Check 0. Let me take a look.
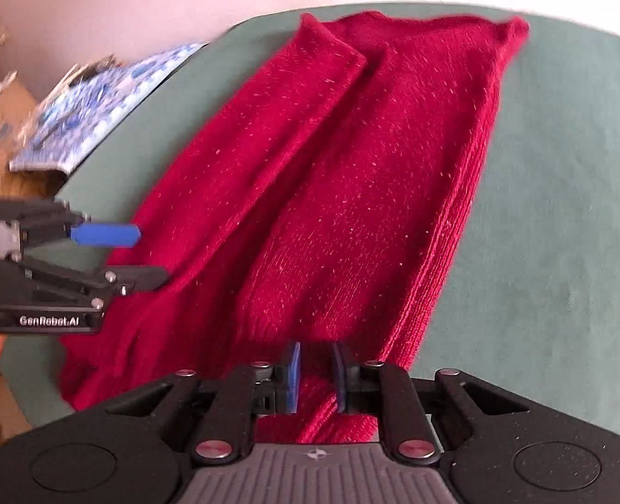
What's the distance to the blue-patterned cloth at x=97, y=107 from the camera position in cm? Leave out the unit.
59.5
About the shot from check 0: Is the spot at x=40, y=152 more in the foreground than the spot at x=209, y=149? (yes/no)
no
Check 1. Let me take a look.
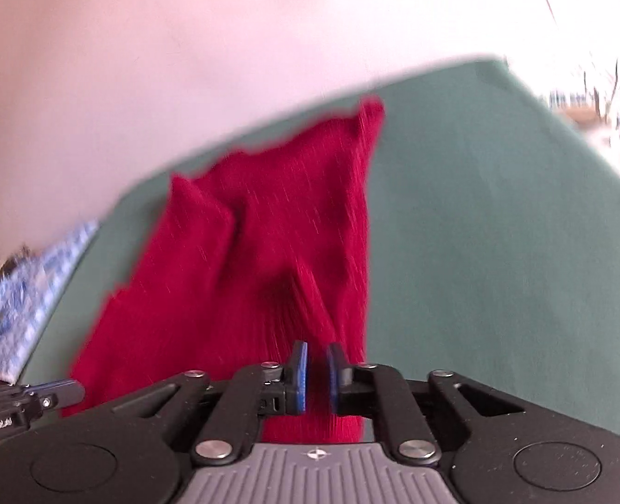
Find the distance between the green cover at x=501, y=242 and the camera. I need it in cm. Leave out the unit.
22.9
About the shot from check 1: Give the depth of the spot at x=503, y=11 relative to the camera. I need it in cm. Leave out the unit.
39.1
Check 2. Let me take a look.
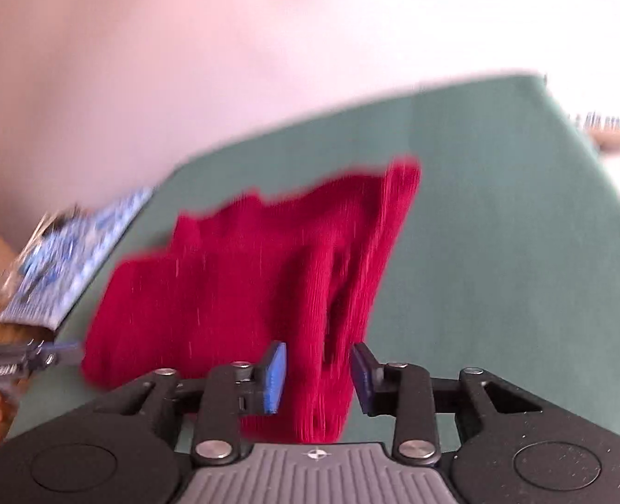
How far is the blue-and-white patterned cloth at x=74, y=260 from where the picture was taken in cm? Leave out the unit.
66.4
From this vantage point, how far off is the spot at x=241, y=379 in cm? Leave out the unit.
8.9
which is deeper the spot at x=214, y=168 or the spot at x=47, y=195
spot at x=47, y=195
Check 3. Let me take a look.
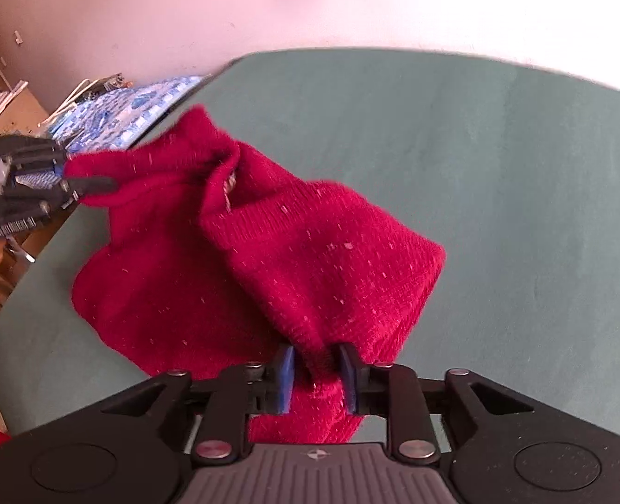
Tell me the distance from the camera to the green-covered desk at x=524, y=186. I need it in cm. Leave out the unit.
27.3
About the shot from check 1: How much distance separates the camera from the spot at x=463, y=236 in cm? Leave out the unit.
24.7
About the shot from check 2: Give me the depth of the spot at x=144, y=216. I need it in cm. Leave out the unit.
62.0
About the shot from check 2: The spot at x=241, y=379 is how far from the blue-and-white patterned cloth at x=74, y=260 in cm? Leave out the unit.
78.0
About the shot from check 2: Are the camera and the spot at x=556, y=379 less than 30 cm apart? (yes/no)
yes
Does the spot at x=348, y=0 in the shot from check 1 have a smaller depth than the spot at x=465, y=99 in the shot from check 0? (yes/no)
no
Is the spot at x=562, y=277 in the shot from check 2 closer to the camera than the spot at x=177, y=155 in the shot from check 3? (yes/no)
yes
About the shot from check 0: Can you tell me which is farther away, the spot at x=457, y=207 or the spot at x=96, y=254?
spot at x=96, y=254
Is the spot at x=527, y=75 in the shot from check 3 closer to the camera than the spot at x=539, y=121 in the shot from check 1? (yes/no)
no
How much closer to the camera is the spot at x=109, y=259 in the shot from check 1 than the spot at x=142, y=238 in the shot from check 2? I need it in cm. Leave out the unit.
7.6
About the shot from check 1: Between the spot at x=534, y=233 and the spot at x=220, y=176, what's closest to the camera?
spot at x=534, y=233
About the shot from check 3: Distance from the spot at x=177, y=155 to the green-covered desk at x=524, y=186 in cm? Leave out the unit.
30.6
